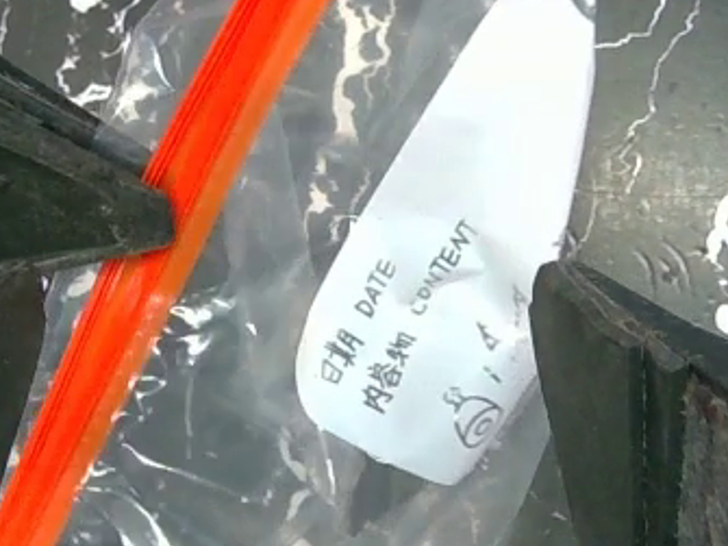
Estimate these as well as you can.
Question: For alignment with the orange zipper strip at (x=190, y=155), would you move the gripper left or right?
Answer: My answer: left.

